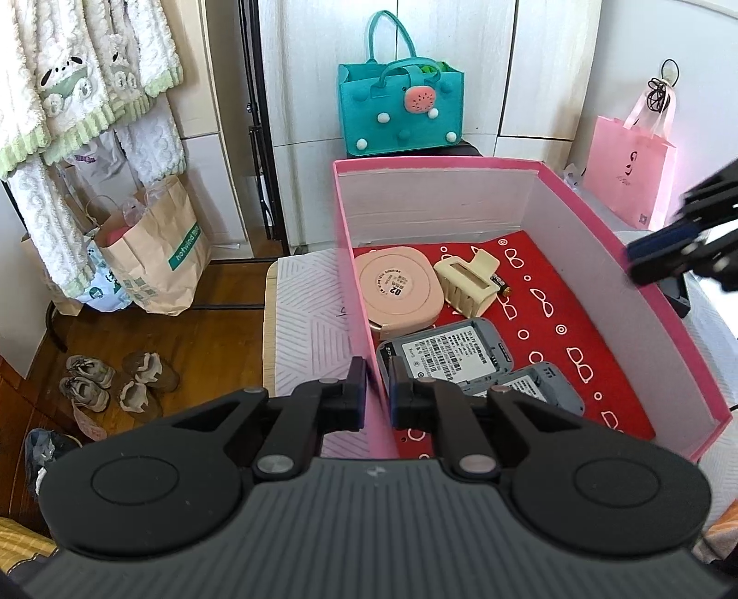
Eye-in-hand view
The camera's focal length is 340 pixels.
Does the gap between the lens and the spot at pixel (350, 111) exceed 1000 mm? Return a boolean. False
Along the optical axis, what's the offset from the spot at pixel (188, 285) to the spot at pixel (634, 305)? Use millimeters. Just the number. -734
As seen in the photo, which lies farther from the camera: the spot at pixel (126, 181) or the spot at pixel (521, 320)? spot at pixel (126, 181)
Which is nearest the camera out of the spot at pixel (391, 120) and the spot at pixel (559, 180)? spot at pixel (559, 180)
